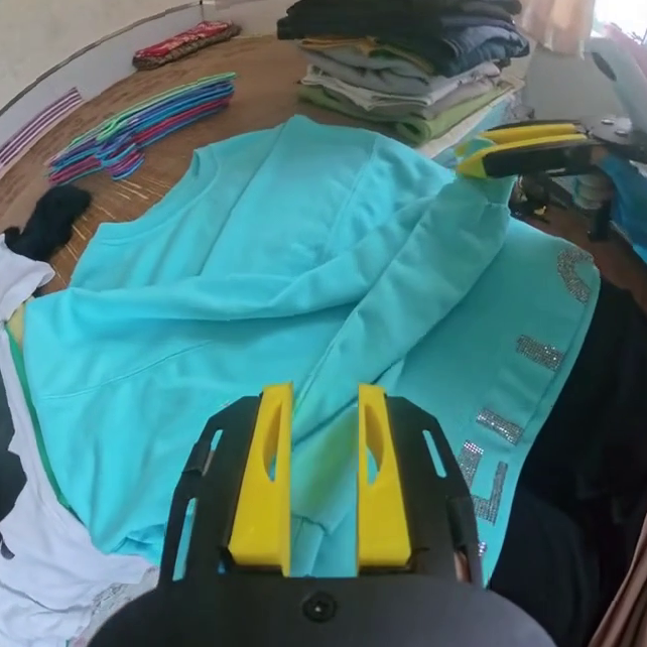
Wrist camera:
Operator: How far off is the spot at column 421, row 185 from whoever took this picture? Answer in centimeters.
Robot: 35.0 cm
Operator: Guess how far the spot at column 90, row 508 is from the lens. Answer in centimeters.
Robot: 14.1 cm
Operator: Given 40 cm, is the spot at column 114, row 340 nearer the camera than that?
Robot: Yes
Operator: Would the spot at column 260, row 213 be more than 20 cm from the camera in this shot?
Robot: Yes
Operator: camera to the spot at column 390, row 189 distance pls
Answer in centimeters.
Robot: 34.9 cm
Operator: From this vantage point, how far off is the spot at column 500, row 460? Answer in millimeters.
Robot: 190 mm
